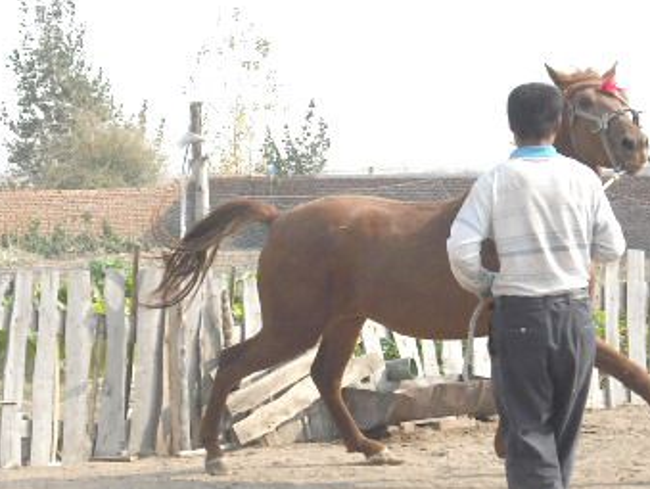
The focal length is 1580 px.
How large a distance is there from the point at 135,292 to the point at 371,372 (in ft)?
5.65

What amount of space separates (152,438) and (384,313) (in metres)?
1.85

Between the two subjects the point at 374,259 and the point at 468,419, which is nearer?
the point at 374,259

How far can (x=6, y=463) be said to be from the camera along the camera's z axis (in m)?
9.65

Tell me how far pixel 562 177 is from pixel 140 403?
414 cm

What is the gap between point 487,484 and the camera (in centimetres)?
885

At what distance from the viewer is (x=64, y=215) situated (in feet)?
112

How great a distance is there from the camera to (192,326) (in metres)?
10.3

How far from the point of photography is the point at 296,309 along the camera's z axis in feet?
31.1

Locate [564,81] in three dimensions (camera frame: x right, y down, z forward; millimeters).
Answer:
(1366, -929, 8973)

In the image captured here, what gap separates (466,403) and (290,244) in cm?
194

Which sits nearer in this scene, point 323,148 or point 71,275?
point 71,275

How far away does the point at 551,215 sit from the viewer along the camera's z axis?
676 cm

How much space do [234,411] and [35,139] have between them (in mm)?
41763

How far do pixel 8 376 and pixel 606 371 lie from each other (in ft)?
11.8

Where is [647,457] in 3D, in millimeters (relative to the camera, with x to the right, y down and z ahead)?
(1938, 1280, 9528)

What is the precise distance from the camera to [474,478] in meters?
9.06

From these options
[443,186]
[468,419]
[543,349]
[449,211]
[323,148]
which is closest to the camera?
[543,349]

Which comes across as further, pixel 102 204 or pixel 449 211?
pixel 102 204

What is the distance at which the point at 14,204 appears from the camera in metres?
33.9

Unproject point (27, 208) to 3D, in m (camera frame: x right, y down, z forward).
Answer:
(-6.38, -0.78, 33.86)

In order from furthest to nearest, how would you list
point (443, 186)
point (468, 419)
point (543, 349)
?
1. point (443, 186)
2. point (468, 419)
3. point (543, 349)

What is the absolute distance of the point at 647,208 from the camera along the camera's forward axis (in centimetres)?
3023
